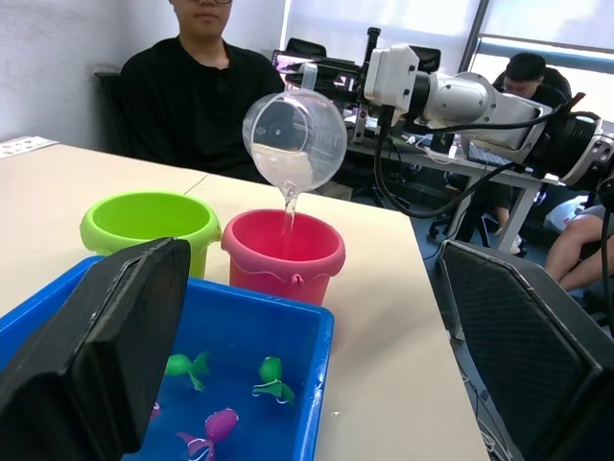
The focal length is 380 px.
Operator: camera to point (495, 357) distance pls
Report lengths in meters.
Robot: 0.077 meters.
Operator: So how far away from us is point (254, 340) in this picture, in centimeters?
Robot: 28.6 centimeters.
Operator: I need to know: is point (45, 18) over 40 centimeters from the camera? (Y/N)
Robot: Y.
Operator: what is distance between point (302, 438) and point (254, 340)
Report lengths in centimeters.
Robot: 10.1 centimeters.
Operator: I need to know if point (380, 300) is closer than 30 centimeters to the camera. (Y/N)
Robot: N.
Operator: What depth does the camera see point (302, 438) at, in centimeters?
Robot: 19.5 centimeters.
